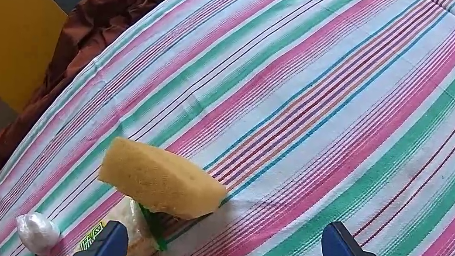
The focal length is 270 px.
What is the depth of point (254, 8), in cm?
25.7
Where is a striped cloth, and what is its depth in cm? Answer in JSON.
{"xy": [347, 70], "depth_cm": 18.6}
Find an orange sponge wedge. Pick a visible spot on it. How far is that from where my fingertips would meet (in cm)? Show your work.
Where the fingertips would meet: pixel (226, 222), depth ≈ 12.9 cm
Orange sponge wedge: pixel (158, 178), depth ≈ 14.1 cm
Forward = object depth − fingertip depth = 14.1 − 12.9 = 1.2 cm
Right of the fingertips ≈ -3.6 cm
Down from the fingertips ≈ -2.0 cm
Straight-line distance = √(forward² + right² + down²) = √(1.2² + (-3.6)² + (-2.0)²) = 4.3 cm
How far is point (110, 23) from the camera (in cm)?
45.6
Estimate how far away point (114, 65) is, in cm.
31.1
